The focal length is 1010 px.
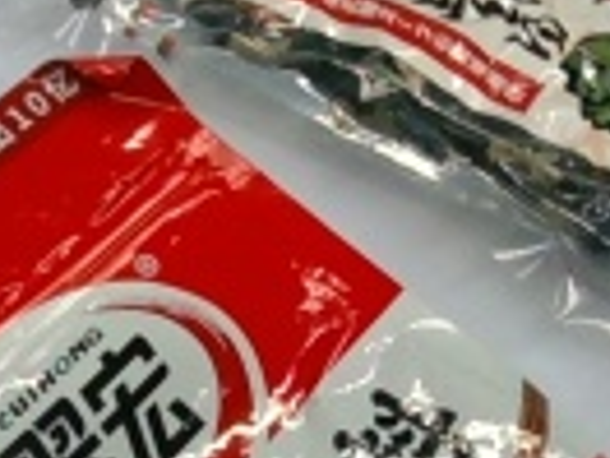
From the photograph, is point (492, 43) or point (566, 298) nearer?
point (566, 298)

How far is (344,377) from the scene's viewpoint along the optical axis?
0.738ft

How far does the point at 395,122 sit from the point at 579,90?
5.1 centimetres

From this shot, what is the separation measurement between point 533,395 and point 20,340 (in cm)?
11.4

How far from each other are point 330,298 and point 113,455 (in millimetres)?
62

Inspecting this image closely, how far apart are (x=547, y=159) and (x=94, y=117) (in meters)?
0.11

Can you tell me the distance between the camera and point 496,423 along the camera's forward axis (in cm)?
21.7

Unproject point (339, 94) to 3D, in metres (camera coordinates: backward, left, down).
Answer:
(-0.260, -0.009, -0.034)

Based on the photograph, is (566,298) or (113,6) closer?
(566,298)

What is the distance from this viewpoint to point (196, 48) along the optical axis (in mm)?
269

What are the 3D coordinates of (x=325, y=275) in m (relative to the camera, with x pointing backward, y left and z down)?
(-0.239, -0.005, 0.011)

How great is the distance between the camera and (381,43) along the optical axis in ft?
0.88

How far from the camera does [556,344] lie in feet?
0.78

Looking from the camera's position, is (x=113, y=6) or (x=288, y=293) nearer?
(x=288, y=293)

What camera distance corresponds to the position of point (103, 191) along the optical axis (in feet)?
0.78

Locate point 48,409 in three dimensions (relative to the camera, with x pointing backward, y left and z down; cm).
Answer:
(-21.1, 5.5, 3.8)

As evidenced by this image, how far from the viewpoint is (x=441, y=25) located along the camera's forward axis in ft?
0.89

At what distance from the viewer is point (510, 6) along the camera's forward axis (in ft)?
0.92

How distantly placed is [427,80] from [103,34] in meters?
0.09

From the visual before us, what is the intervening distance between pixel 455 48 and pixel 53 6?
11.1 cm

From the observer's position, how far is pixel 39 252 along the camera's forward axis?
0.743 ft
